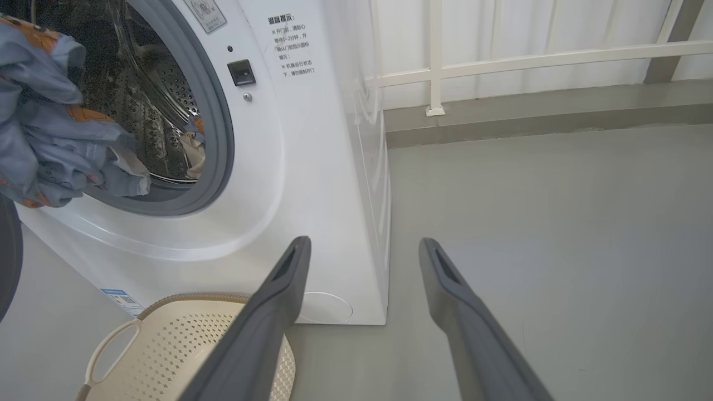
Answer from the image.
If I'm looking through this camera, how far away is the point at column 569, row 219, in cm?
63.3 cm.
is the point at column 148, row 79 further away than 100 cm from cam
No.
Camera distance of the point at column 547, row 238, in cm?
60.2 cm.
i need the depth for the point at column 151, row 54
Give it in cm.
58.6 cm.
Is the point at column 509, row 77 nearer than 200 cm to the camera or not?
Yes.
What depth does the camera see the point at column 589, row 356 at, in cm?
41.1 cm.
